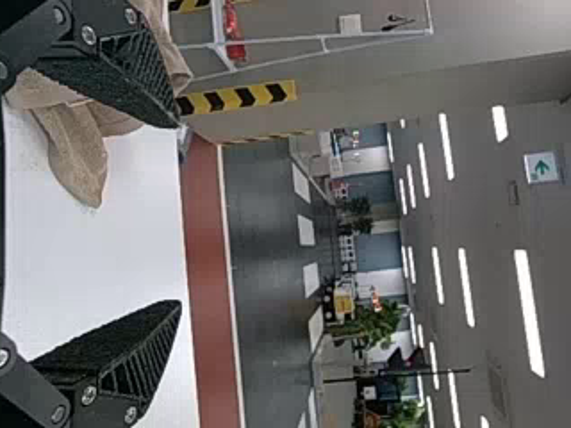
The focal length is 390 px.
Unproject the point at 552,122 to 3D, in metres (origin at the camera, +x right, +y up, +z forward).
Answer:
(2.113, 0.731, 2.836)

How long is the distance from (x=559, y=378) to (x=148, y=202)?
13.154ft

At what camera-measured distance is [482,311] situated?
207.25 inches

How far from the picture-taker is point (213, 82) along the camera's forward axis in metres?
2.340

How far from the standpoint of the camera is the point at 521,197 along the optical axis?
11.726 ft

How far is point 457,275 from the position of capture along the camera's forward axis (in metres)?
6.579

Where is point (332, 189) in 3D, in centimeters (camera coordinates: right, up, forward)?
(134.8, 67.7, 1083.3)

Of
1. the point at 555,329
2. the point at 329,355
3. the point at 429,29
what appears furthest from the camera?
the point at 329,355

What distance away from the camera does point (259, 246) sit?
4.204 m

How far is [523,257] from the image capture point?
11.856 ft

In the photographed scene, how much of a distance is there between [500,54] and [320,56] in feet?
3.307

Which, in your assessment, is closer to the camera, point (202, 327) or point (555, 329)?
point (202, 327)

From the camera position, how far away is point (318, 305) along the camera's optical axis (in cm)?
816.9

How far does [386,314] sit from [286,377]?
491.5cm

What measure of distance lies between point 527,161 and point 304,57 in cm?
191.7

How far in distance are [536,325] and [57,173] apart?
13.969 ft

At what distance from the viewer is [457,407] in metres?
7.369

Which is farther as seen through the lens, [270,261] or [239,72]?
[270,261]

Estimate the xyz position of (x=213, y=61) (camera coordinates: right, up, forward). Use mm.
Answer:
(-421, 903, 2340)

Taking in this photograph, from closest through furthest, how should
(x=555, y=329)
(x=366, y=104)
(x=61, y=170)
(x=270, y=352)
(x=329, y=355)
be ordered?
1. (x=61, y=170)
2. (x=366, y=104)
3. (x=555, y=329)
4. (x=270, y=352)
5. (x=329, y=355)

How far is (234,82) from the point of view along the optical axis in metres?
2.319

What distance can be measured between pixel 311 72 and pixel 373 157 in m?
8.669

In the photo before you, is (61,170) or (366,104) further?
(366,104)
